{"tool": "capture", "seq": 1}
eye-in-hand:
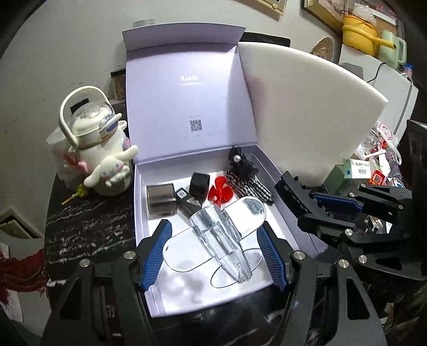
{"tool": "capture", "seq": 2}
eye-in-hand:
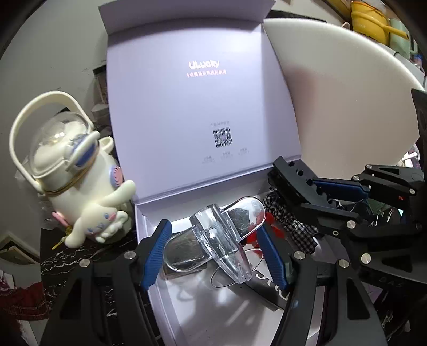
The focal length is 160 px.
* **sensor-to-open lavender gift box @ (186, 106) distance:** 156 millimetres
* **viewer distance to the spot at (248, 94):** 170 millimetres
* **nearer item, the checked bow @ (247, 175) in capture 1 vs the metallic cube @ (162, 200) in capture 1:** the metallic cube
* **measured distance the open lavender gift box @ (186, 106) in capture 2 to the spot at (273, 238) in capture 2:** 145 millimetres
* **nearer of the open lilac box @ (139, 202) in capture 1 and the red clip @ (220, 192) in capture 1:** the open lilac box
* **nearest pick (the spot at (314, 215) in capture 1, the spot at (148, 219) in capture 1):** the spot at (314, 215) in capture 1
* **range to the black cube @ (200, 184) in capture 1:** 245 millimetres
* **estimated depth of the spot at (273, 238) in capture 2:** 93 millimetres
